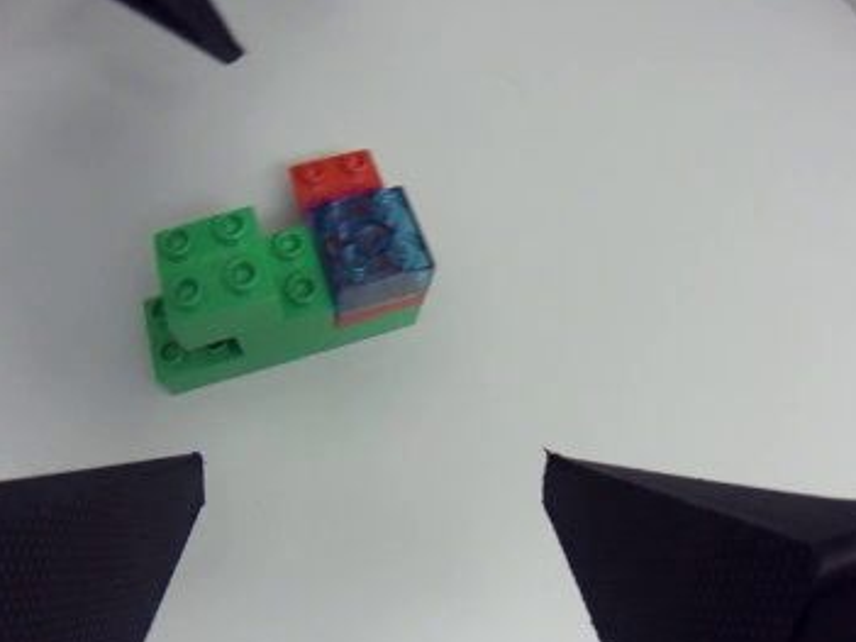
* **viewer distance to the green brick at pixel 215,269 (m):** 0.150
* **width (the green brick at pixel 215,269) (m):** 0.031
